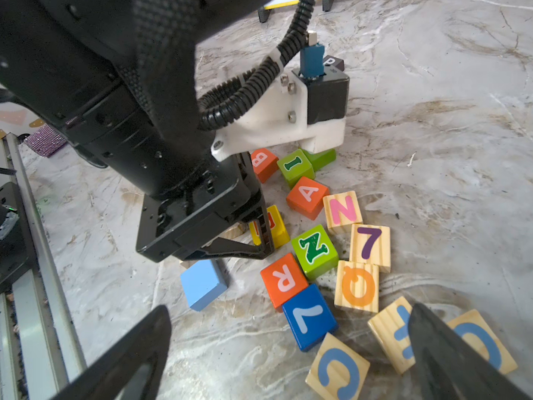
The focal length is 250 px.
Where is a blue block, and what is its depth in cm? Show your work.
Location: (311, 321)
Edges: (290, 327), (328, 307)
Size in the image = sqrt((328 - 290)^2 + (327 - 307)^2) = 43 px
Actual size ≈ 2.9 cm
Depth = focal length * actual size / size in the image = 250 * 2.9 / 43 = 16.9 cm
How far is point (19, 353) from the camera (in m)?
0.228
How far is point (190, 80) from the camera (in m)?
0.076
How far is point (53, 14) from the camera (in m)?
0.077
